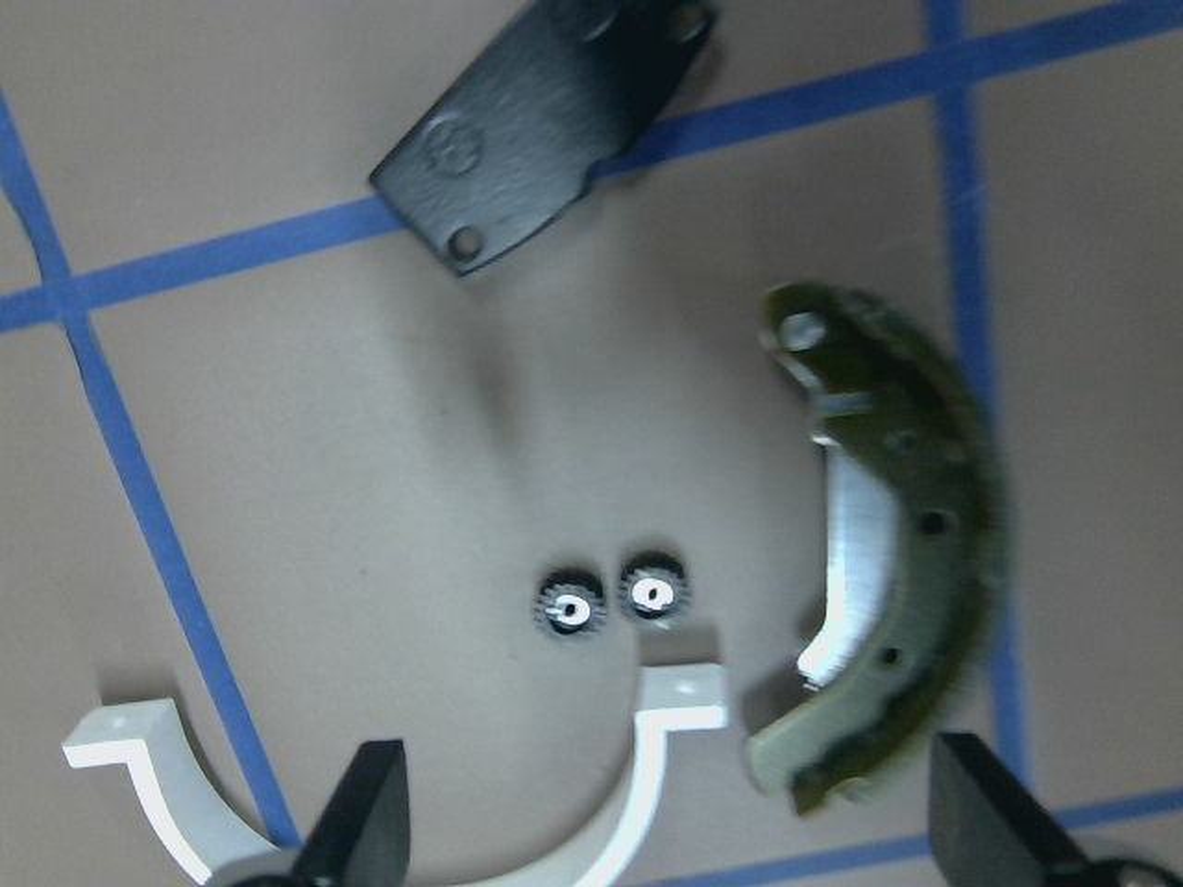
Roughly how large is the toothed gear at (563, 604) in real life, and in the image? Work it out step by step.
True size ≈ 2.1 cm
Endpoints: (535, 604), (605, 604)
Apparent size = 605 - 535 = 70 px
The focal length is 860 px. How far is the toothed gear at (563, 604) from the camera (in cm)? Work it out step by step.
Distance = focal length * true size / apparent size = 860 * 2.1 / 70 = 25.8 cm
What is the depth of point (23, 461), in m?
0.248
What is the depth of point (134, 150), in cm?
22.3
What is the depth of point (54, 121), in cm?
22.1
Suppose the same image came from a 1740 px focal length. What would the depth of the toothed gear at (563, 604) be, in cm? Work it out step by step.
Distance = focal length * true size / apparent size = 1740 * 2.1 / 70 = 52.2 cm
